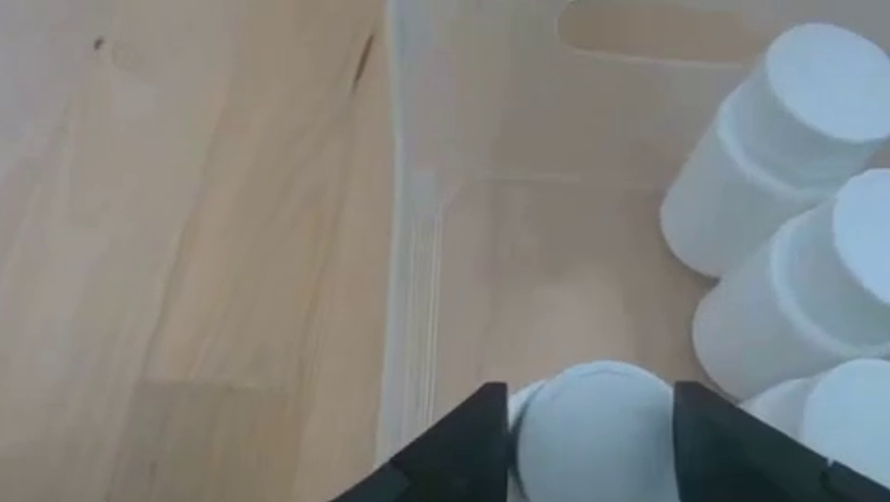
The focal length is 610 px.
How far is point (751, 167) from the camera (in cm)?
14.8
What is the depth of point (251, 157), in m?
0.19
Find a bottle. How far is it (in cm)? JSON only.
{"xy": [815, 110], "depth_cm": 13.1}
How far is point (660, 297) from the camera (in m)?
0.19
